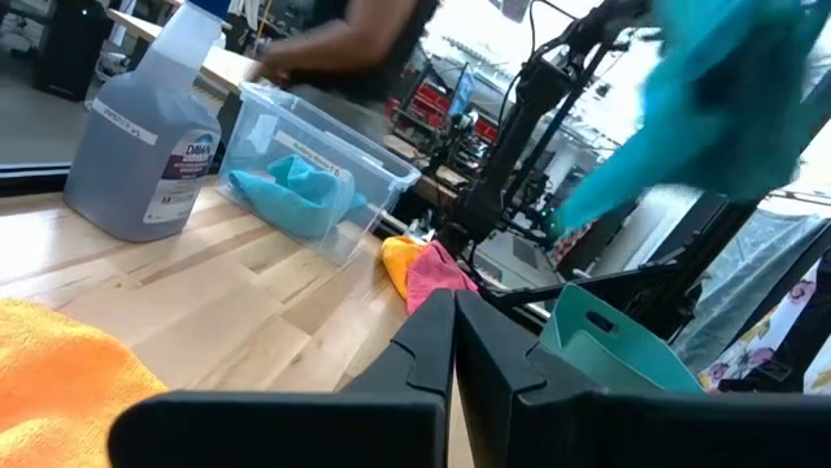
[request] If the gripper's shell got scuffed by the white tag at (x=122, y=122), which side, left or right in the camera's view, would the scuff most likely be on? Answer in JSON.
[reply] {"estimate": "left"}
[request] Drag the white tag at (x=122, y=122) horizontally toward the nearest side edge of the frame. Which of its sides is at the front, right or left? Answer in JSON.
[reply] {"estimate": "left"}
